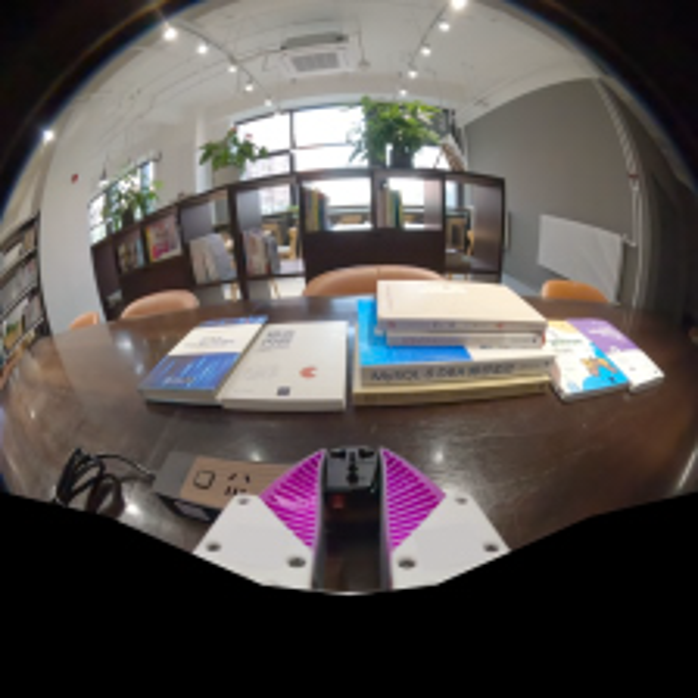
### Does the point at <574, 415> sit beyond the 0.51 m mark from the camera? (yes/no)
no

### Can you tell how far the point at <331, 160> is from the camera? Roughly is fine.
The point at <331, 160> appears at a camera distance of 4.6 m.

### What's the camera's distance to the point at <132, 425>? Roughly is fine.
The distance between the lens and the point at <132, 425> is 0.3 m.

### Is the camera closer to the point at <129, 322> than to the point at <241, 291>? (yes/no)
yes

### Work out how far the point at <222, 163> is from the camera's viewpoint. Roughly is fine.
From where the picture was taken, the point at <222, 163> is about 1.4 m away.

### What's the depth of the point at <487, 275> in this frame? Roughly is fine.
The distance between the camera and the point at <487, 275> comes out to 1.6 m.

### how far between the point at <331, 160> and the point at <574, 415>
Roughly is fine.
Straight-line distance, the point at <331, 160> to the point at <574, 415>: 5.9 m.

